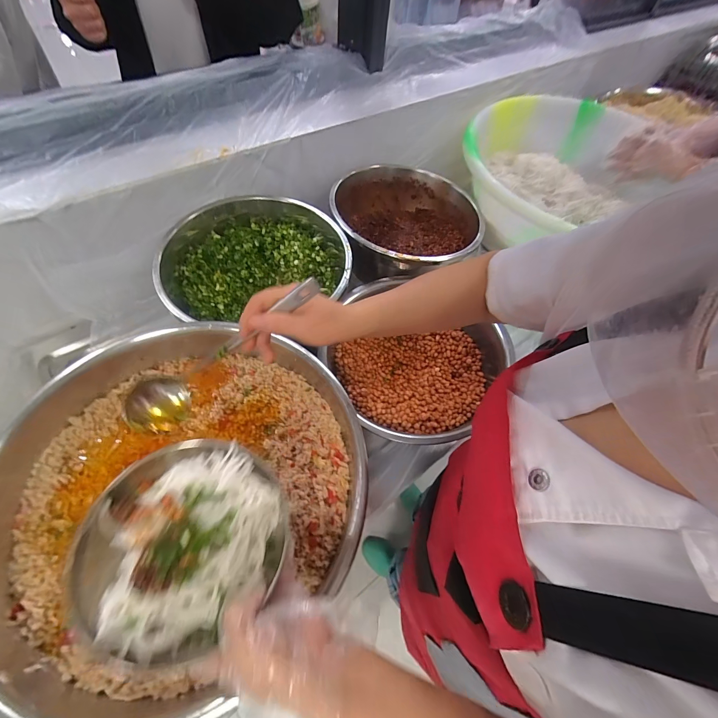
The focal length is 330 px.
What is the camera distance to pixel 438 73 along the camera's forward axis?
94.0 centimetres

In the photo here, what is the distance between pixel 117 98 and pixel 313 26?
31.04 inches

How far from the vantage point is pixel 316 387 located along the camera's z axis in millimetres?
534

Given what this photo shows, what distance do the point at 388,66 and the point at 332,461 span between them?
1036mm

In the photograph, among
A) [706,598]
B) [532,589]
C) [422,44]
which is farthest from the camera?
[422,44]

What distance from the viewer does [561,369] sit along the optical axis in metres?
0.249

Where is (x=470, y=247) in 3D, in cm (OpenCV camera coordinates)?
(23.9, -23.9, 70.6)

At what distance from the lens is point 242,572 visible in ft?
0.965

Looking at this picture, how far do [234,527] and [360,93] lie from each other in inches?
38.30

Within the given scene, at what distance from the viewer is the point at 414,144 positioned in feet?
3.044

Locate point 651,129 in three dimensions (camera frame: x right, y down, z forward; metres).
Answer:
(0.718, -0.563, 0.811)

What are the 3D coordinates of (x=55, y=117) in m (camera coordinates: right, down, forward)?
(-0.528, -0.422, 0.576)

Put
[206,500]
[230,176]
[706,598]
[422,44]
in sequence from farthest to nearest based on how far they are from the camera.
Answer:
[422,44]
[230,176]
[206,500]
[706,598]

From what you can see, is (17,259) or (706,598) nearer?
(706,598)

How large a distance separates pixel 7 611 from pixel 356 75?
1164 millimetres

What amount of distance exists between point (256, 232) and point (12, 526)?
619 mm

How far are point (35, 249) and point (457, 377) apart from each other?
779 mm

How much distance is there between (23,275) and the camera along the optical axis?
0.564 m

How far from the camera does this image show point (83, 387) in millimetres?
507

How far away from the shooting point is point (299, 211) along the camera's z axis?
74.9cm

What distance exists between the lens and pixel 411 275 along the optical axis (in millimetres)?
714

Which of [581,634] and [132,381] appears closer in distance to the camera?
[581,634]
